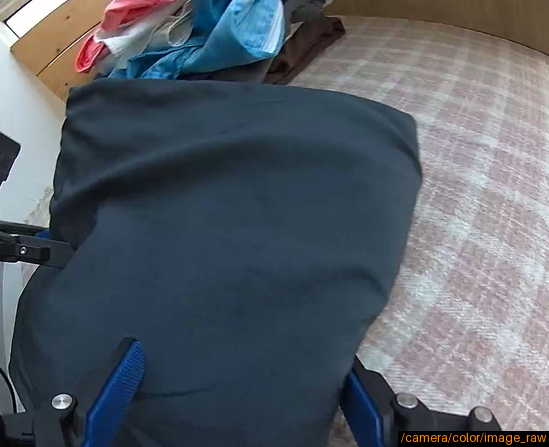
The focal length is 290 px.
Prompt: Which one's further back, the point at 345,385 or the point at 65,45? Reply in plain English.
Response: The point at 65,45 is further away.

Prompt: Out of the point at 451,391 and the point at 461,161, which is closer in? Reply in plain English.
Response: The point at 451,391 is the nearer one.

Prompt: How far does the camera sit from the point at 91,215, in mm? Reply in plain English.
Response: Maybe 157 millimetres.

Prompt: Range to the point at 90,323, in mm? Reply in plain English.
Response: That's 118 millimetres.

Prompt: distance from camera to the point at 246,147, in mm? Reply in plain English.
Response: I'd say 136 millimetres.

